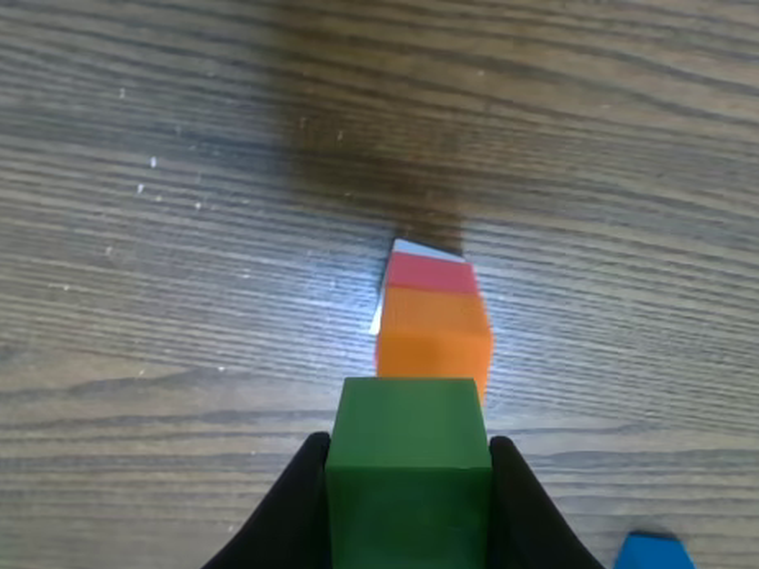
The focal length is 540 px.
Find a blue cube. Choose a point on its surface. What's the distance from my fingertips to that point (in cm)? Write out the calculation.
Where the fingertips would meet: pixel (407, 465), depth ≈ 9.9 cm
Blue cube: pixel (654, 563), depth ≈ 22.5 cm
Ahead = object depth − fingertip depth = 22.5 − 9.9 = 12.6 cm
Right of the fingertips ≈ 10.5 cm
Down from the fingertips ≈ 8.0 cm
Distance = √(ahead² + right² + down²) = √(12.6² + 10.5² + 8.0²) = 18.2 cm
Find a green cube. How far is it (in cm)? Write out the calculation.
Location: (410, 459)
Edges: (327, 482), (489, 482)
Apparent size = 489 − 327 = 162 px
Actual size ≈ 2.5 cm
Depth = focal length × actual size ÷ apparent size = 540 × 2.5 ÷ 162 = 8.3 cm
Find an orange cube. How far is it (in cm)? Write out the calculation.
Location: (435, 333)
Edges: (380, 329), (492, 349)
Apparent size = √((492 − 380)² + (349 − 329)²) = 114 px
Actual size ≈ 2.7 cm
Depth = focal length × actual size ÷ apparent size = 540 × 2.7 ÷ 114 = 12.8 cm
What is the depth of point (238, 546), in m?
0.07
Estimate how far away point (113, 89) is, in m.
0.17
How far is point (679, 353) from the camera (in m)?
0.20
